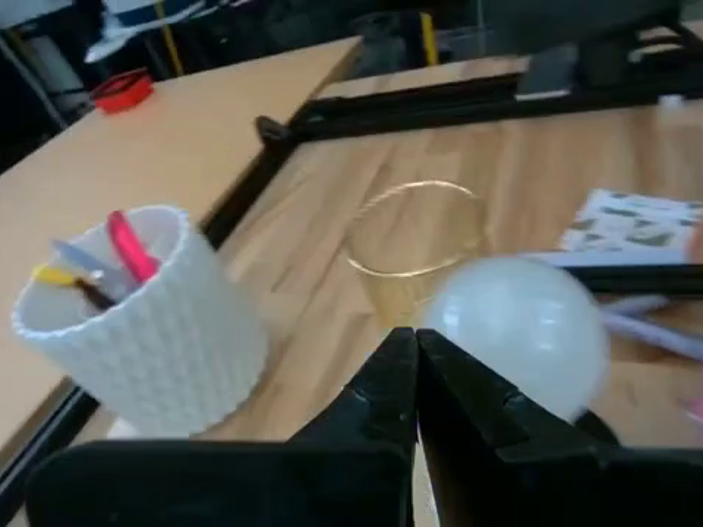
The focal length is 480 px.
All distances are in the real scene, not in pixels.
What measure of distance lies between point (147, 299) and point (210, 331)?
1.91 inches

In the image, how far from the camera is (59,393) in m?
0.415

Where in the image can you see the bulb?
[522,330]

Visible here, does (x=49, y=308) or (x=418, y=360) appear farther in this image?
(x=49, y=308)

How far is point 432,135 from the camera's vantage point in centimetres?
52.9

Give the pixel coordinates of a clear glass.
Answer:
(415, 249)

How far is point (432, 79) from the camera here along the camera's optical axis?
62.7cm

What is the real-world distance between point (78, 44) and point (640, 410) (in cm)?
462.0

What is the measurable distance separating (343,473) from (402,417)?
0.032 m

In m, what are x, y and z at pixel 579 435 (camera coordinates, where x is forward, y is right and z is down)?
(0.059, 0.029, 0.022)

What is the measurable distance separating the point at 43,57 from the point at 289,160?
14.447 ft

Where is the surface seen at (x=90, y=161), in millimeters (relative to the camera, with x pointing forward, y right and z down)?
(886, -488, -190)

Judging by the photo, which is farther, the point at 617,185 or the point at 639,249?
the point at 617,185

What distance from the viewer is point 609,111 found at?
0.453 m

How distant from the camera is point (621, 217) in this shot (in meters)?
0.341

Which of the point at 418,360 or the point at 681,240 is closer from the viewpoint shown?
the point at 418,360

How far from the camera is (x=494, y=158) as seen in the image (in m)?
0.457

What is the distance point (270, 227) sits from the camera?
0.495m

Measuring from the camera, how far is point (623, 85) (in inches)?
17.56
